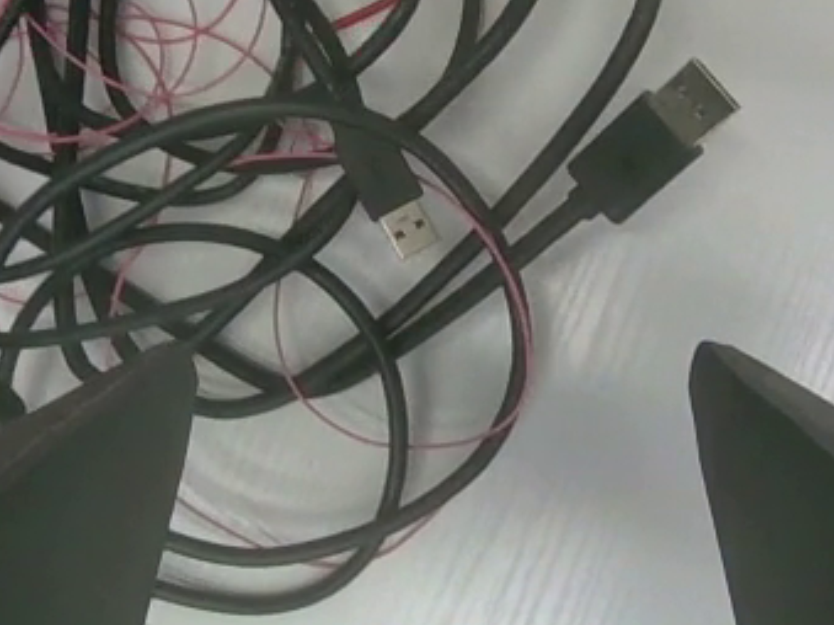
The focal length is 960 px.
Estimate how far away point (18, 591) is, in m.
0.09
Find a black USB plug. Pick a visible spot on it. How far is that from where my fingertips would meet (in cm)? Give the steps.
Where the fingertips would meet: pixel (434, 379), depth ≈ 14.9 cm
Black USB plug: pixel (645, 148), depth ≈ 24.3 cm
Ahead = object depth - fingertip depth = 24.3 - 14.9 = 9.4 cm
Right of the fingertips ≈ 5.3 cm
Down from the fingertips ≈ -4.7 cm
Straight-line distance = sqrt(ahead^2 + right^2 + down^2) = sqrt(9.4^2 + 5.3^2 + (-4.7)^2) = 11.8 cm
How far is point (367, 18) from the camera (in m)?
0.30
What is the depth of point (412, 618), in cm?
28.4
